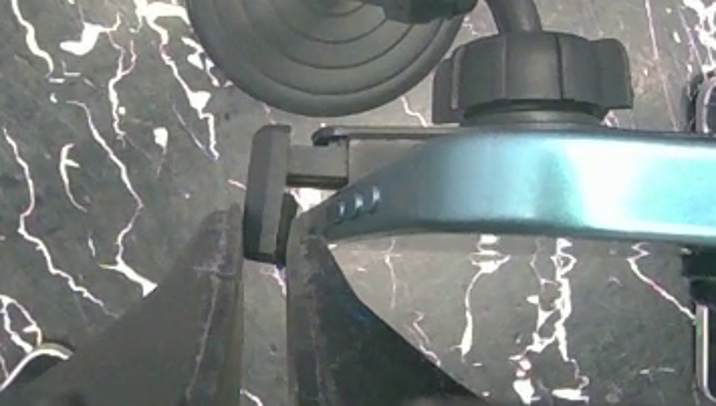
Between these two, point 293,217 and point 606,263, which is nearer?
point 293,217

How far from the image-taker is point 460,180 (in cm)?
7.0

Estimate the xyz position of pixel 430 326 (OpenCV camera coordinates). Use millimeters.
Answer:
(30, 52, 383)

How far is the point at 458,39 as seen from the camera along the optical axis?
0.352 meters

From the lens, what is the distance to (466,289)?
382mm

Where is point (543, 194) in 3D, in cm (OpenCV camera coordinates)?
(1.4, -0.1, 6.7)

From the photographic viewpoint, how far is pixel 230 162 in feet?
1.155

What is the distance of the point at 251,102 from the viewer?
0.348 m

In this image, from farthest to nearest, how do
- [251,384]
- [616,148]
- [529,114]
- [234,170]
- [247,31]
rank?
[251,384] > [234,170] > [247,31] > [529,114] > [616,148]

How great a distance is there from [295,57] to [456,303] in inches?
5.05

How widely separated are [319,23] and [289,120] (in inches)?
1.67

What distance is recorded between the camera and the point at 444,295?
38.1cm

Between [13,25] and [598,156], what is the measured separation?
1.001 feet

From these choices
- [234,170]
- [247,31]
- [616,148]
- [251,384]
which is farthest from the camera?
[251,384]

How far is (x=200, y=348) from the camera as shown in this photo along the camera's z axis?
88 millimetres

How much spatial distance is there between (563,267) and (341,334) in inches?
12.10

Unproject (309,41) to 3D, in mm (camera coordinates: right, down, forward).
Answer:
(-19, -62, 332)

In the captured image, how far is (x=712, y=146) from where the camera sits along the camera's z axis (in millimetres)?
67

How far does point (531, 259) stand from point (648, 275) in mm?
54

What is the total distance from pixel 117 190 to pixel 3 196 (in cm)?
4.6

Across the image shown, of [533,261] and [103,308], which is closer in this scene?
[103,308]

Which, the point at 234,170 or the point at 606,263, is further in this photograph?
the point at 606,263

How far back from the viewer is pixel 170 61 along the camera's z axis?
13.30 inches
